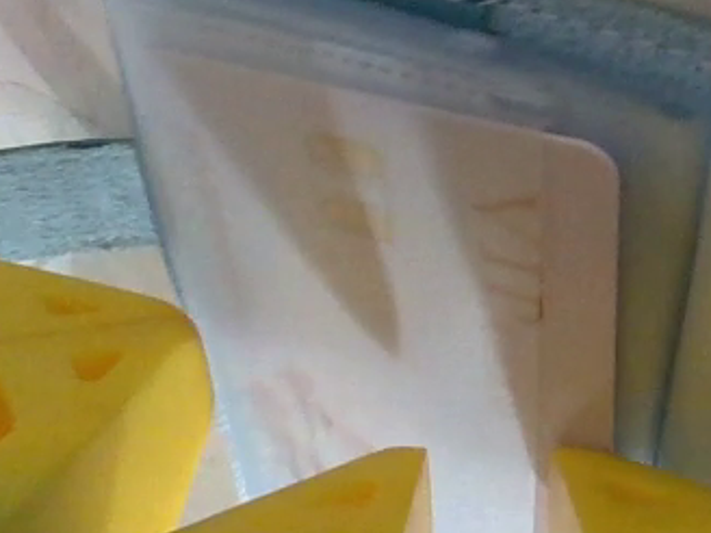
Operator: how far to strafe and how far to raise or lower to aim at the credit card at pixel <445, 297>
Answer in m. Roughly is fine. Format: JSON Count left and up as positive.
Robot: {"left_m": 0.00, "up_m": 0.02}
